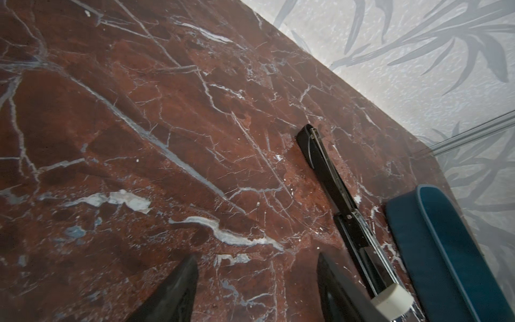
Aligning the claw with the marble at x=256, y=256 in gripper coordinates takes 0.2 cm right and 8.2 cm down.
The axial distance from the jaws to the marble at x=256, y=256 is 6.6 cm.
